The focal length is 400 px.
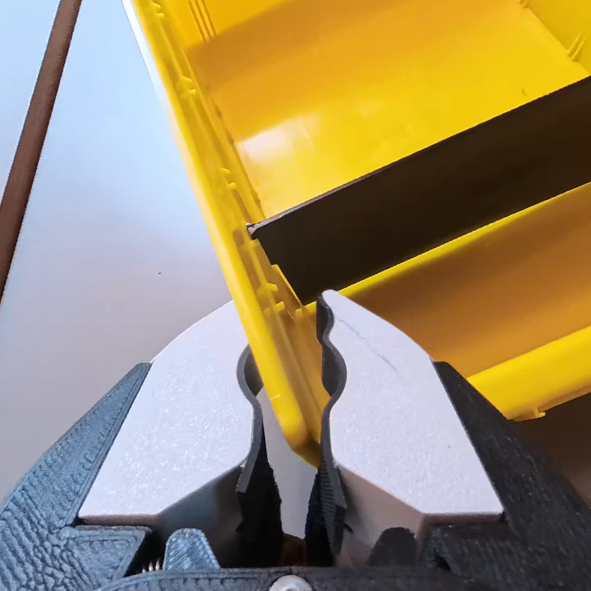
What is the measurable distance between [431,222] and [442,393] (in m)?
0.101

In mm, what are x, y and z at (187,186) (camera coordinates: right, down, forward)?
(-62, -60, 238)

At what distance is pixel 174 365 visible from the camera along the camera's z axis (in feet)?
0.304

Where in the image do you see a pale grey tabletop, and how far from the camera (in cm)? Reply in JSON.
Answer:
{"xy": [106, 239], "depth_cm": 23.5}

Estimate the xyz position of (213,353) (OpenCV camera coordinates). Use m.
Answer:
(-0.020, 0.015, 0.096)

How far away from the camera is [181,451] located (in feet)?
0.234

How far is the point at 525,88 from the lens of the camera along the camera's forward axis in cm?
22.1

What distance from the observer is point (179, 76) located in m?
0.154

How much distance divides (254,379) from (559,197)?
17.7 centimetres

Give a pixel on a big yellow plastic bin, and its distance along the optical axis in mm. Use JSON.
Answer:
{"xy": [387, 62], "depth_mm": 243}

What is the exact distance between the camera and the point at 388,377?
3.49 inches

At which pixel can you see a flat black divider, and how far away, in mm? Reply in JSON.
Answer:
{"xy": [517, 177], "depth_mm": 165}

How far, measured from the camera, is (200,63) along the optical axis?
269mm

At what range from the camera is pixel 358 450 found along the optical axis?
7.1cm

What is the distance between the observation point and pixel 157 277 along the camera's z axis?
0.219 m

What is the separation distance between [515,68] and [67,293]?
273 millimetres
